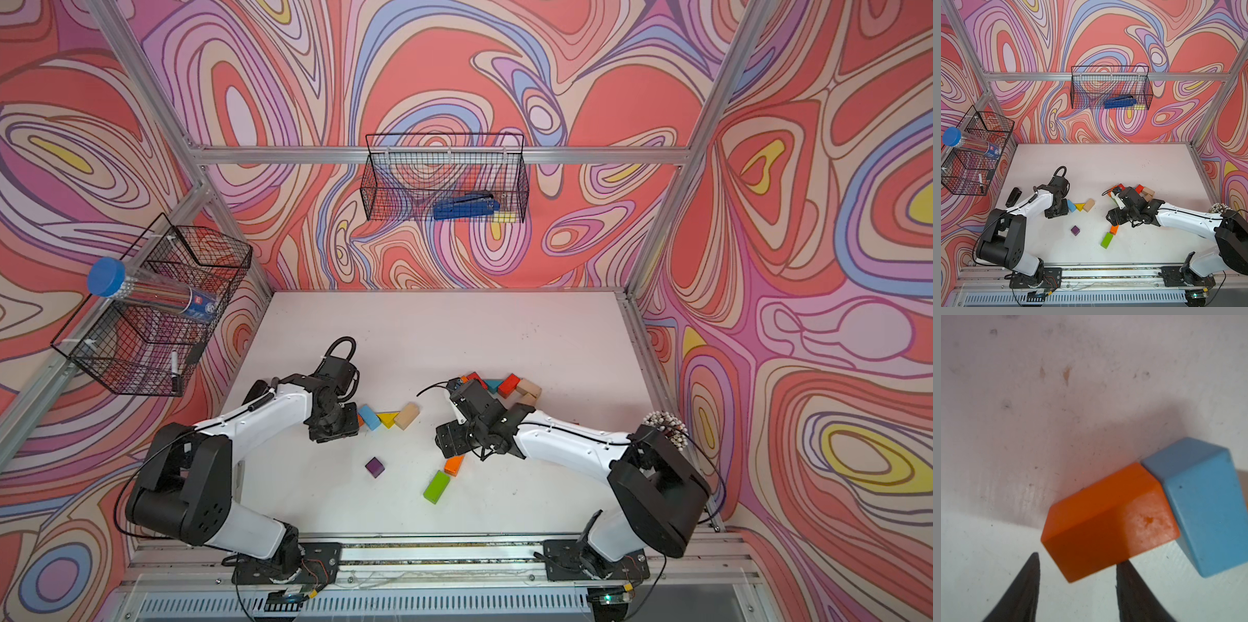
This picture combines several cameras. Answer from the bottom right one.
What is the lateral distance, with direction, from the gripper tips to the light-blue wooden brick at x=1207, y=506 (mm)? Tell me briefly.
About 57mm to the right, I think.

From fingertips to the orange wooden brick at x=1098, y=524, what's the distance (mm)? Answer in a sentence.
It measures 33mm.

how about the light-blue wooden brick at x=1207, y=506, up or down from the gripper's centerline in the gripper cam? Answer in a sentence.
Nudge it up.

